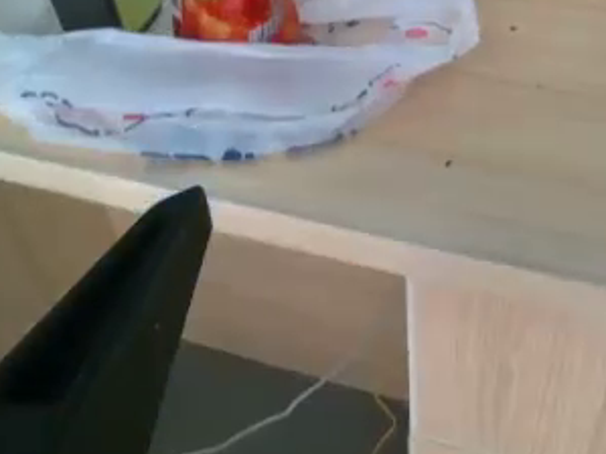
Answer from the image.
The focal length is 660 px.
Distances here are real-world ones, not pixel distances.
Q1. If I drew a straight line from the point at (266, 402) to the point at (390, 148), how long would it be? Answer in a sentence.
A1. Measured in 3D, the distance from the point at (266, 402) to the point at (390, 148) is 100.5 centimetres.

Q2. How far does the point at (86, 181) sit from the point at (311, 21)? Answer in a sentence.
A2. The vector from the point at (311, 21) to the point at (86, 181) has a length of 14.6 centimetres.

Q3. How far away does the point at (390, 148) sit from the point where this was shot? Answer in a sentence.
A3. Along the camera's viewing axis, the point at (390, 148) is 30.0 centimetres out.

Q4. 200 centimetres: is the point at (15, 311) farther than that from the camera? Return a boolean.
A4. false

Q5. From where this photo was taken, how far away is the point at (481, 13)? Answer in a sentence.
A5. By my estimate, the point at (481, 13) is 36.9 centimetres from the camera.

Q6. Give me the range from the camera to the point at (311, 21). Answer in a sentence.
A6. From where the picture was taken, the point at (311, 21) is about 37.2 centimetres away.

